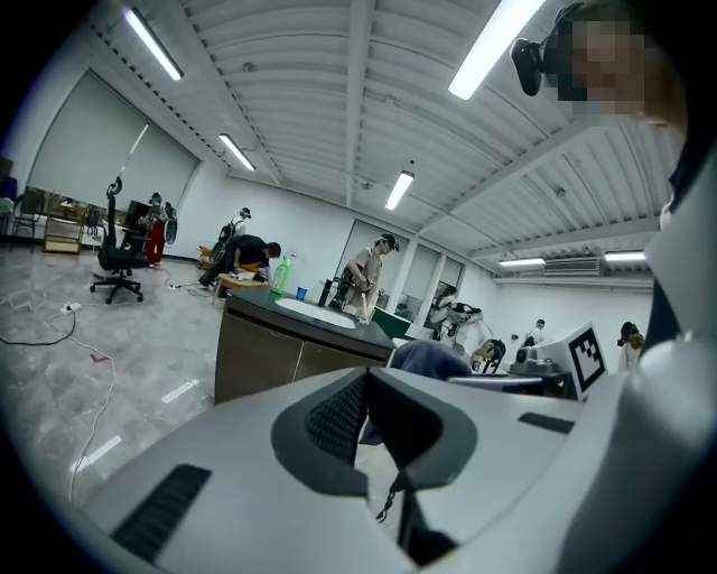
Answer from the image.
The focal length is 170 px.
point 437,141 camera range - 1.582 m
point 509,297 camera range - 3.998 m
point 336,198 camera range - 3.933 m
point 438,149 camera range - 1.695 m
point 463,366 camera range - 0.143 m
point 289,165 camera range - 3.053 m
